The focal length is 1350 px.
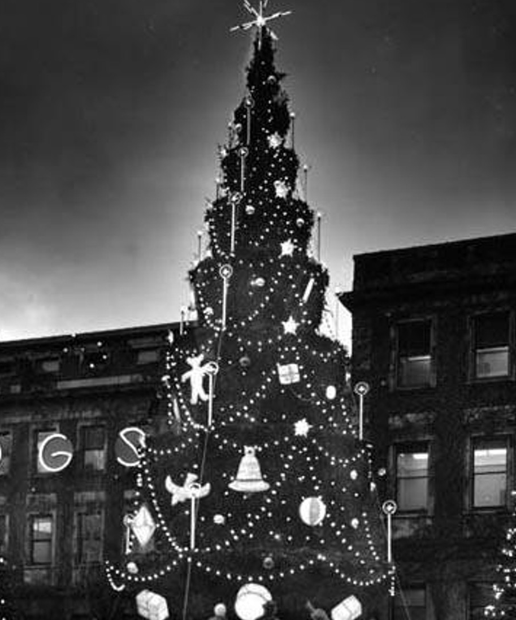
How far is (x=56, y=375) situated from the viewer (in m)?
52.8

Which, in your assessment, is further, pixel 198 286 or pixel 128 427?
pixel 128 427

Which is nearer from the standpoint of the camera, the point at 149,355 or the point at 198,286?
the point at 198,286

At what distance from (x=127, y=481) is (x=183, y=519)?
17482 millimetres

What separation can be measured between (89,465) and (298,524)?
20.6m

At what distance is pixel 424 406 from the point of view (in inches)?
1505

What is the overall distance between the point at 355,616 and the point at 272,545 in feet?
8.57

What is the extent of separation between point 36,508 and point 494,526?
20004 millimetres

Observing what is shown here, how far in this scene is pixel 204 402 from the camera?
103ft

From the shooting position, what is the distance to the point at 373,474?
3788cm

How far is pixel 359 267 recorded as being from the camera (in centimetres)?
4027

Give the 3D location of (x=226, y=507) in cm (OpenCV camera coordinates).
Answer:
(-70, 444, 3030)

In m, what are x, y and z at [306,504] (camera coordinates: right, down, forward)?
(1.04, 4.22, 29.27)

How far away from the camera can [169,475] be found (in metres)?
31.1

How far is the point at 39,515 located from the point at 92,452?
305 centimetres

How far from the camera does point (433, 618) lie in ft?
120

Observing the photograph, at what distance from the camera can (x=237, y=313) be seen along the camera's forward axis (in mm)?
32139

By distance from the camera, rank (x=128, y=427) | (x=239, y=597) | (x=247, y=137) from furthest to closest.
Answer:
1. (x=128, y=427)
2. (x=247, y=137)
3. (x=239, y=597)

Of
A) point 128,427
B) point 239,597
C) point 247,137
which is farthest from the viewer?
point 128,427

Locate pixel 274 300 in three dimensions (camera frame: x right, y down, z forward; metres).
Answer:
(0.40, -0.23, 32.19)

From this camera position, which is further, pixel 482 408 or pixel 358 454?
pixel 482 408

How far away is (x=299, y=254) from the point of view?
107ft

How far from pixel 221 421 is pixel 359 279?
10902 millimetres
